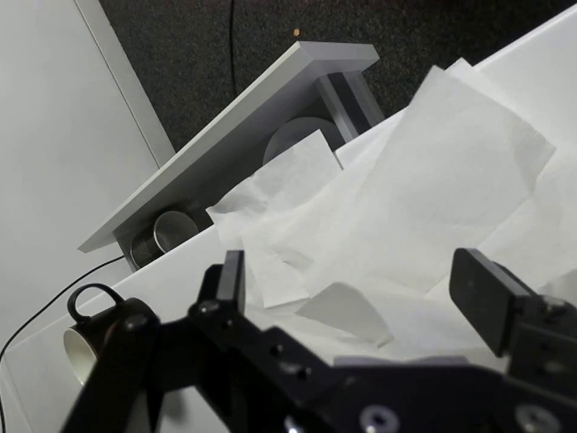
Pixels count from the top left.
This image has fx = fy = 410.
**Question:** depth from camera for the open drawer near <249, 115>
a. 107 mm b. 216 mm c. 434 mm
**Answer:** c

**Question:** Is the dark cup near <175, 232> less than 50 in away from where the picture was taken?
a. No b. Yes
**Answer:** b

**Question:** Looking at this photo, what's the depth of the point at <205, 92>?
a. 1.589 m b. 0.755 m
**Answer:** a

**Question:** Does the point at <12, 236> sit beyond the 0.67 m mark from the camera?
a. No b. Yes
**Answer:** b

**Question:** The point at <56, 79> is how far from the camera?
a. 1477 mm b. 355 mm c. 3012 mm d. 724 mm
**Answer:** a

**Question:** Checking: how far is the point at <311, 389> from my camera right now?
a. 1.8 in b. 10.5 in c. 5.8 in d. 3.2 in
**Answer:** d

